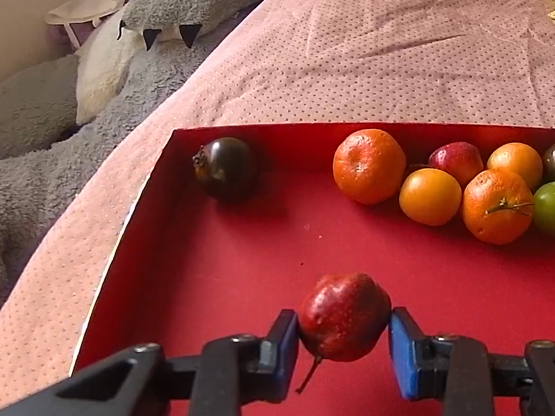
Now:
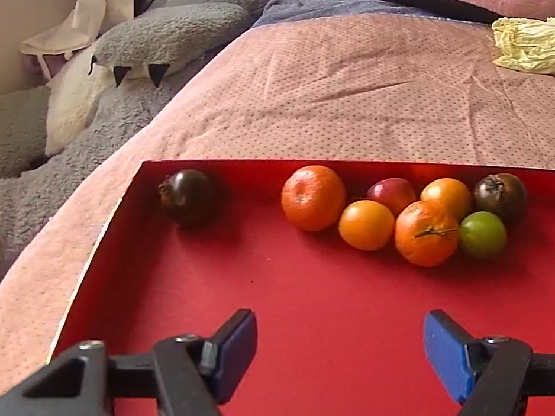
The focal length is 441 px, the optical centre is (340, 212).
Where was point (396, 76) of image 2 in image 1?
[448, 28]
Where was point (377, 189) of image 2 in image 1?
[440, 155]
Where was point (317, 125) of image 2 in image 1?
[366, 83]
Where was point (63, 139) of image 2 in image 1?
[93, 107]
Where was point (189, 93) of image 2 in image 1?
[223, 52]
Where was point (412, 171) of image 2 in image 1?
[477, 135]
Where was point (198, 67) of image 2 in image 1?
[232, 26]
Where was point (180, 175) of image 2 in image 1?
[216, 144]
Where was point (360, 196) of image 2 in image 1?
[421, 163]
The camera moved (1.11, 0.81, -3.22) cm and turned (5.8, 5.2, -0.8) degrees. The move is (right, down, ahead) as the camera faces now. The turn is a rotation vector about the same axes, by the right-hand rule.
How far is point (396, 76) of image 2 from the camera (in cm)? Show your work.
Match in image 1: (448, 28)
Lens distortion: too large to triangulate
Depth ≈ 45.4 cm
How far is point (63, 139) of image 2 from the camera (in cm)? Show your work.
Match in image 1: (93, 107)
Lens distortion: too large to triangulate
Depth ≈ 77.3 cm
